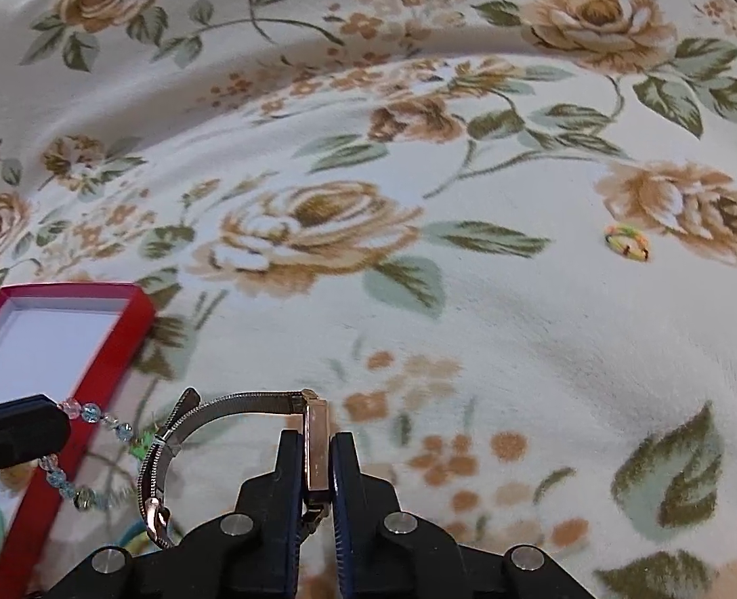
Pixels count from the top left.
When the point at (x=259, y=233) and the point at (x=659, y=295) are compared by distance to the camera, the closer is the point at (x=659, y=295).
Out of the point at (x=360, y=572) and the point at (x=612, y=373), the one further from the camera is the point at (x=612, y=373).
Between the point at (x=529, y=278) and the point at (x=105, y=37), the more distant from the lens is the point at (x=105, y=37).
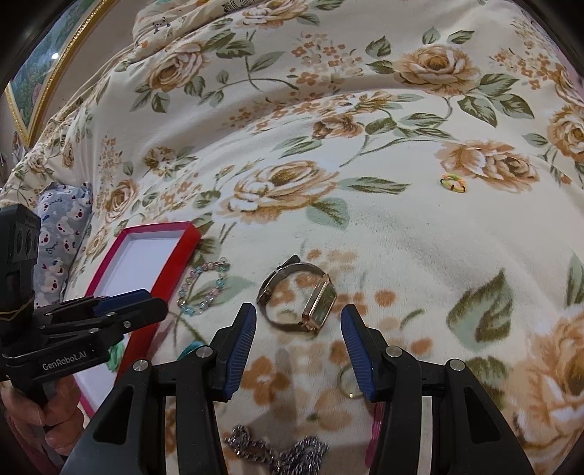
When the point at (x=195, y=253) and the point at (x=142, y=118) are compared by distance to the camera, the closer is the point at (x=195, y=253).
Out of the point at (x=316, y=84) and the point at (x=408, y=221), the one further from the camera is the point at (x=316, y=84).
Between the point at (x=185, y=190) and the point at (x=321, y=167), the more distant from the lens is the point at (x=185, y=190).
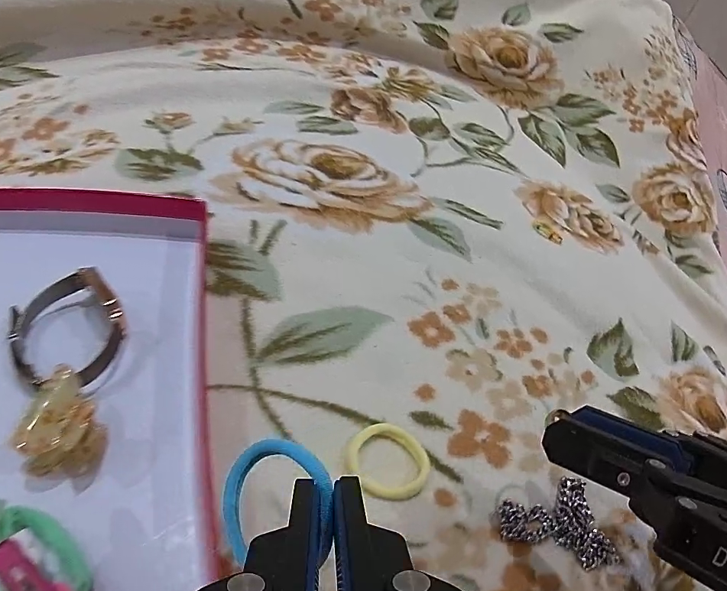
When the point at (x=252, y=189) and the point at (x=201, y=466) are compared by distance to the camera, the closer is the point at (x=201, y=466).
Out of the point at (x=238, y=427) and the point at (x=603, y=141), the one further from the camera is the point at (x=603, y=141).
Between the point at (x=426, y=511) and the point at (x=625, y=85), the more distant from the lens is the point at (x=625, y=85).
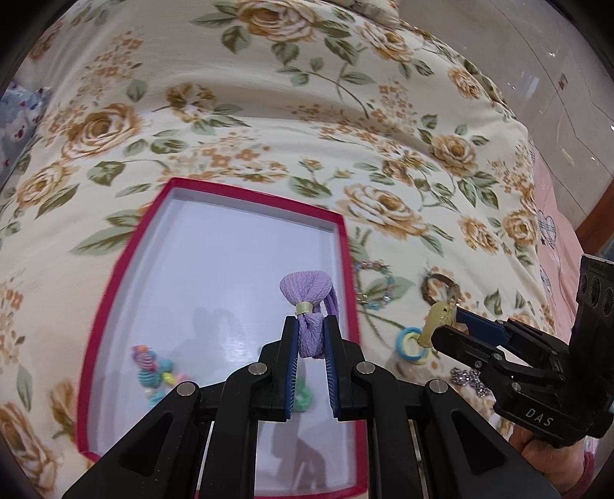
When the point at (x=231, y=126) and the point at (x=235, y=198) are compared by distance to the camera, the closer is the point at (x=235, y=198).
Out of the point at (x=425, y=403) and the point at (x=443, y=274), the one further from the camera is the point at (x=443, y=274).
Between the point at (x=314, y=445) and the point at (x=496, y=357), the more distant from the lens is the point at (x=314, y=445).
